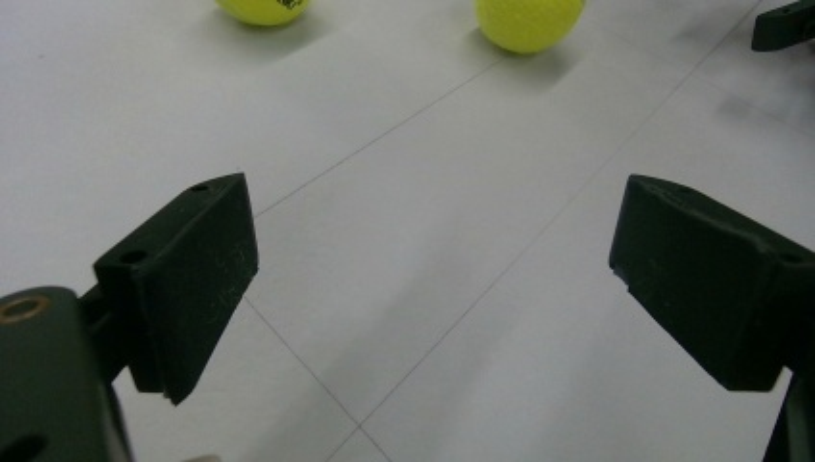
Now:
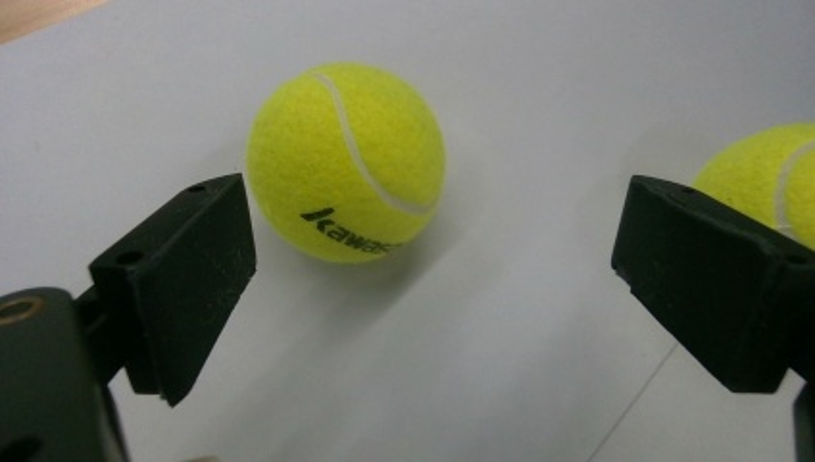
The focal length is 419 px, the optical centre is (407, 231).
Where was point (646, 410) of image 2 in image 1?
[449, 101]
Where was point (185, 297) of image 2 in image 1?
on the gripper
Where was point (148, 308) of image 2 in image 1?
on the gripper
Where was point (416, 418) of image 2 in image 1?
[298, 98]
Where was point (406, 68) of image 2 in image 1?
out of view
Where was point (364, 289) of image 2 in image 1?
[271, 48]
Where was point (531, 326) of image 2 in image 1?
[379, 66]
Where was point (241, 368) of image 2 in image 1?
[187, 76]
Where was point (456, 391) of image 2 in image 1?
[326, 89]
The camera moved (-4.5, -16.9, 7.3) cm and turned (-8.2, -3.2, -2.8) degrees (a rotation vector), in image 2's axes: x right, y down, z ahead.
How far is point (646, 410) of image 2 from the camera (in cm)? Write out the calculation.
In image 1: (449, 101)
Lens distortion: small
Without the rotation = (449, 101) rotated by (8.2, 3.2, 2.8) degrees = (484, 33)
Disparity in y = 33 - 410 = -377 px
Pixels from centre = 33 - 231 = -198 px
Depth = (focal length * move down - pixels from centre * move ahead) / disparity = (419 * (-16.9) - (-198) * 7.3) / (-377) = (-7081.1 - (-1445.4)) / (-377) = -5635.7 / (-377) = 14.9 cm
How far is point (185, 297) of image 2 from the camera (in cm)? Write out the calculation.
In image 1: it moves with the camera, so can't triangulate
Depth ~ 7.1 cm
